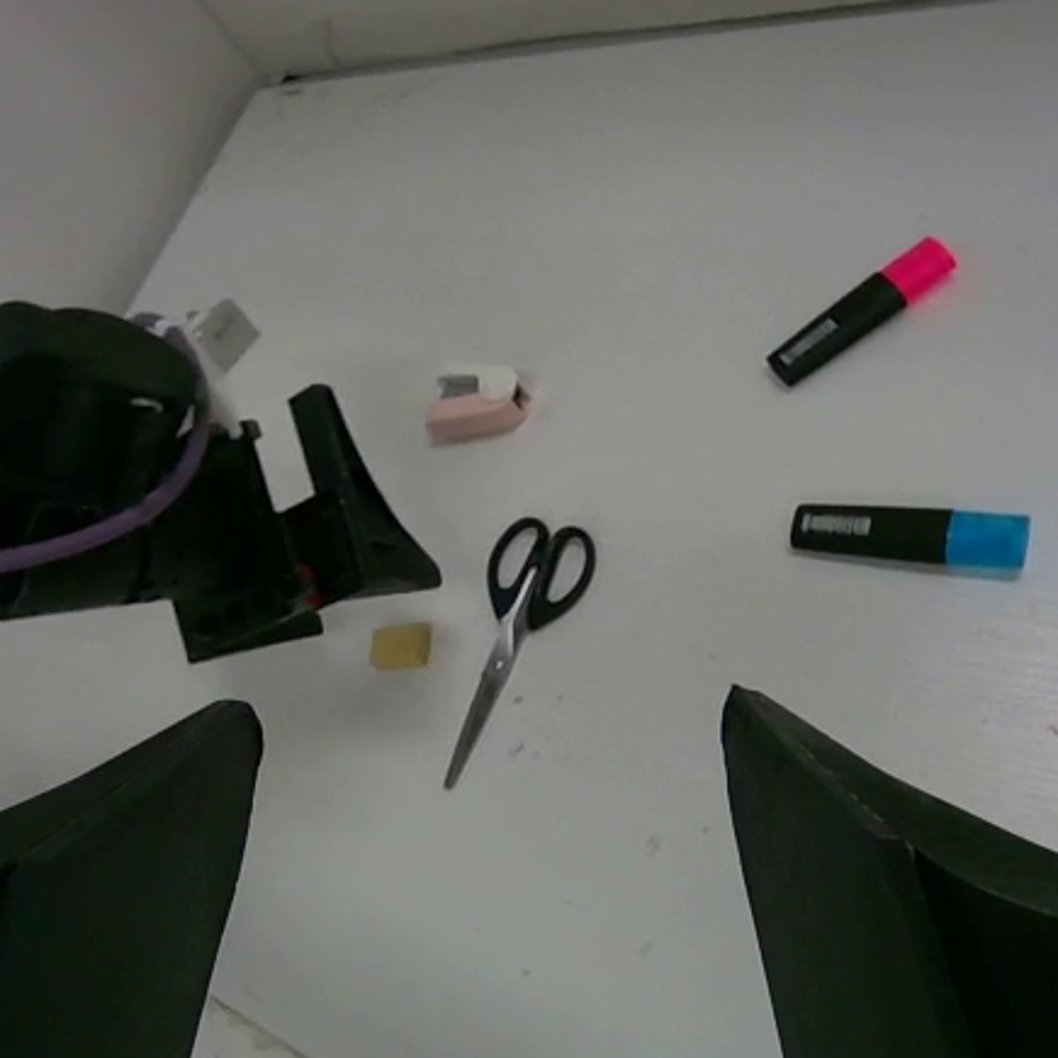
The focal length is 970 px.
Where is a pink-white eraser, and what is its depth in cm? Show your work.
Location: (475, 404)
Opposite edges: (431, 403), (529, 403)
Size in the image = 529 − 431 = 98 px
Real size ≈ 6.1 cm
Depth = focal length × real size ÷ size in the image = 970 × 6.1 ÷ 98 = 60.4 cm
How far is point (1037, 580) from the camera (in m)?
0.422
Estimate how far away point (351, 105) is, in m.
0.829
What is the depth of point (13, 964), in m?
0.078
